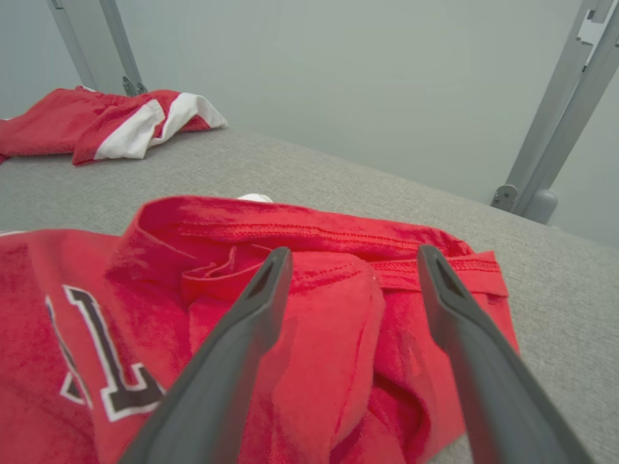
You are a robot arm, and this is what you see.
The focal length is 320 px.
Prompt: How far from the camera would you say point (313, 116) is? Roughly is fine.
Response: 67cm

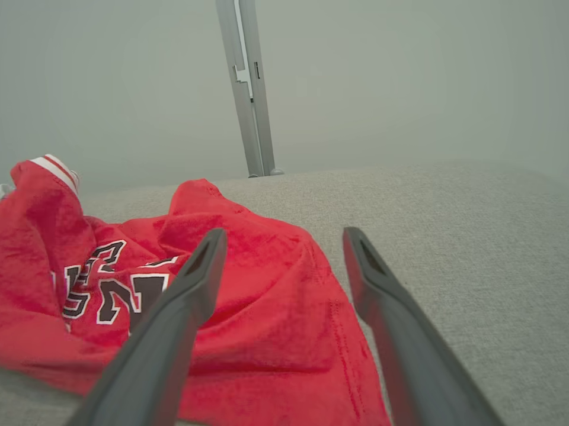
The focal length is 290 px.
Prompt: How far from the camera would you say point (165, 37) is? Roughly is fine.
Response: 61cm

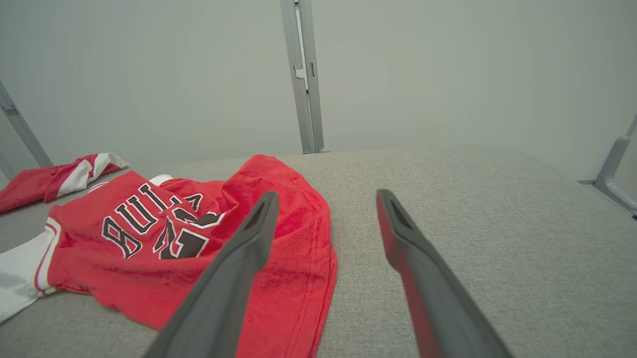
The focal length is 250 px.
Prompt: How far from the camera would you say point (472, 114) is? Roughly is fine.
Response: 72cm

